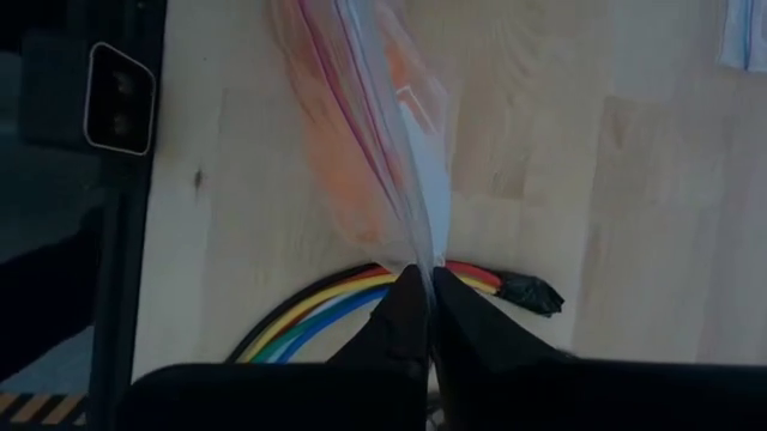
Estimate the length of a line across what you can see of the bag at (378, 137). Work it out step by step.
True size ≈ 8.3 cm
Endpoints: (308, 155), (450, 119)
Size in pixels = √((450 - 308)² + (155 - 119)²) = 146 px
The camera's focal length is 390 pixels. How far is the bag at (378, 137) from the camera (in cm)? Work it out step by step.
Distance from the camera = focal length × true size / size in pixels = 390 × 8.3 / 146 = 22.2 cm
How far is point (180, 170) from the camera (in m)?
0.207
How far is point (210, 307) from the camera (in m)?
0.213
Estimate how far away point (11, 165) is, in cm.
19.8
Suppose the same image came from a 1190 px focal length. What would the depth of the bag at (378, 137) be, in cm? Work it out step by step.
Distance from the camera = focal length × true size / size in pixels = 1190 × 8.3 / 146 = 67.7 cm
